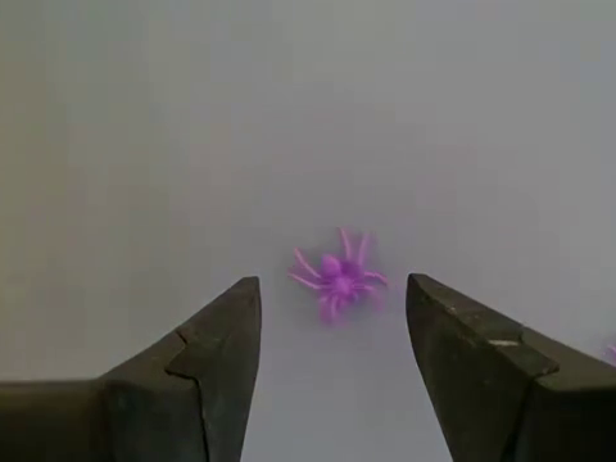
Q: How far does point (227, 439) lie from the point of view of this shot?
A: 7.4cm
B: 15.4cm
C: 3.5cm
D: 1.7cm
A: A
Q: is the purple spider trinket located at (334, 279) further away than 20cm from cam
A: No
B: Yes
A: A
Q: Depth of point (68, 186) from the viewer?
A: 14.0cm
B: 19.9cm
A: A
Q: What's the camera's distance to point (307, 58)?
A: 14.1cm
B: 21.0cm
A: A
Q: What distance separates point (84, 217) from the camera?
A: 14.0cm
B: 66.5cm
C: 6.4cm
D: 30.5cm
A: A
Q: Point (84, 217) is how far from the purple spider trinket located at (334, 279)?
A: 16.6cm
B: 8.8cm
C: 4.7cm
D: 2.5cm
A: B
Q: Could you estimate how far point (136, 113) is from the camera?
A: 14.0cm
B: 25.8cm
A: A
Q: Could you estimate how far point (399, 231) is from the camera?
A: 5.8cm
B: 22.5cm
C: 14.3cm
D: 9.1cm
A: C
